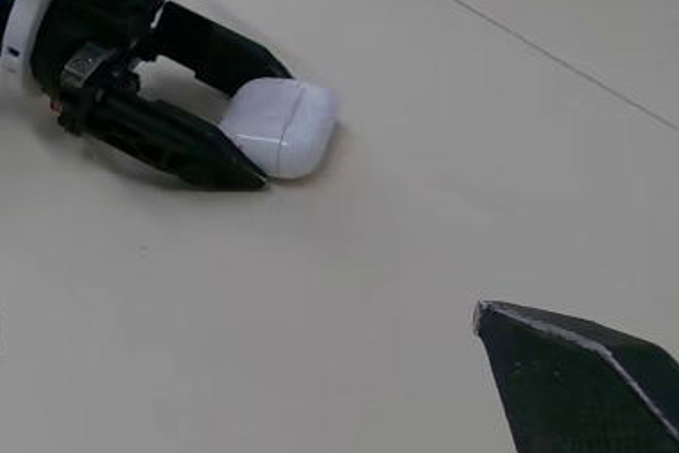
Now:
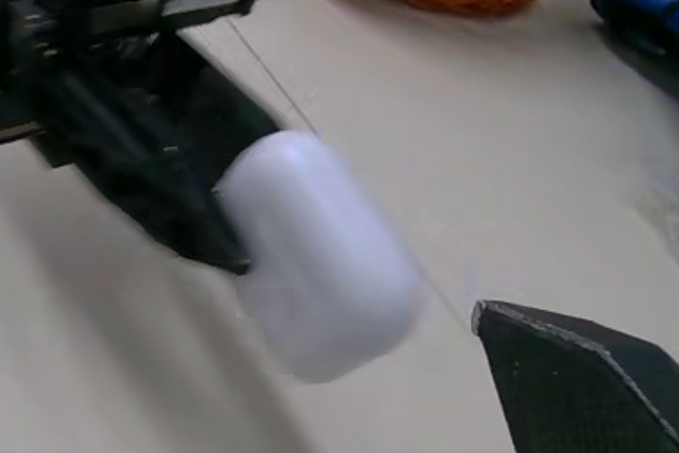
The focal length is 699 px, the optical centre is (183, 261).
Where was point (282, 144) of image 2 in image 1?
moved
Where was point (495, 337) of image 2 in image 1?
on the gripper
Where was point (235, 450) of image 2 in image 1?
hidden
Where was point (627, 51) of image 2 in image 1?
out of view
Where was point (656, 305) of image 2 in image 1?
out of view
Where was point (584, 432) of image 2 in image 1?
on the gripper
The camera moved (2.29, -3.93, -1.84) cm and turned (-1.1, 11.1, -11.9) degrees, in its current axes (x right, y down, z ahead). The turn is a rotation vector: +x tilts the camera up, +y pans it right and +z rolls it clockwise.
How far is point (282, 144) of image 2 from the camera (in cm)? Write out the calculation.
In image 1: it moved, so can't triangulate
Depth: about 15.7 cm
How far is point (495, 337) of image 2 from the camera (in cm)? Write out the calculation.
In image 1: it moves with the camera, so can't triangulate
Depth: about 9.9 cm
